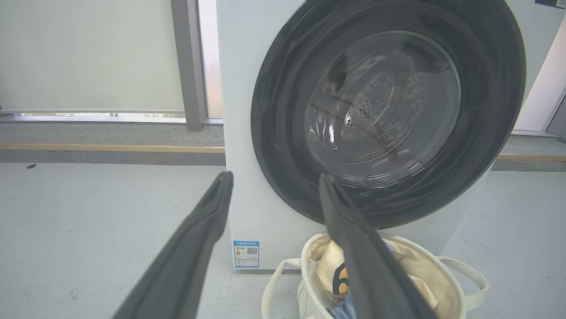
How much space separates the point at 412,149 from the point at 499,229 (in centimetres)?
79.8

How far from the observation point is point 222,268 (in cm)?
67.0

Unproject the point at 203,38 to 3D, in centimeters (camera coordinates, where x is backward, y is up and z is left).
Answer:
(-118.0, 63.1, 42.1)

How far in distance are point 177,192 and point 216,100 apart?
589mm

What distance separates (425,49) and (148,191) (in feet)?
3.765

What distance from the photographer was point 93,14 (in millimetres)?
1117

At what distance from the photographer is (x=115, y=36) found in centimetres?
117.6

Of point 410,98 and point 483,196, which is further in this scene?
point 483,196

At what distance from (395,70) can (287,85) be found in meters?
0.208

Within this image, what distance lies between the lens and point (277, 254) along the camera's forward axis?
601mm

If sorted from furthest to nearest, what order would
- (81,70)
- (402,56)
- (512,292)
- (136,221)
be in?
(81,70)
(136,221)
(512,292)
(402,56)

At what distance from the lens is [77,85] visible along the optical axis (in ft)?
4.191

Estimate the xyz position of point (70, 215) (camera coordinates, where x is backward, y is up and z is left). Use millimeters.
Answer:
(-841, -246, 839)

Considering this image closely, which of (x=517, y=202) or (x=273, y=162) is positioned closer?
(x=273, y=162)

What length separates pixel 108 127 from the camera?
52.01 inches

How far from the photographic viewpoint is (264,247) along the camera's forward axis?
585mm

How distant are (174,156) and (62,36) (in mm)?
906

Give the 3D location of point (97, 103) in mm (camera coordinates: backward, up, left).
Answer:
(-1340, 324, 1150)

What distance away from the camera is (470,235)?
831 millimetres

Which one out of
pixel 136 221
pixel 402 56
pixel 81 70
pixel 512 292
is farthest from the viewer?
pixel 81 70

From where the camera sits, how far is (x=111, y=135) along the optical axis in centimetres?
127.7

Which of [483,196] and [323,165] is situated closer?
[323,165]

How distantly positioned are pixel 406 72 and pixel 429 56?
1.67 inches
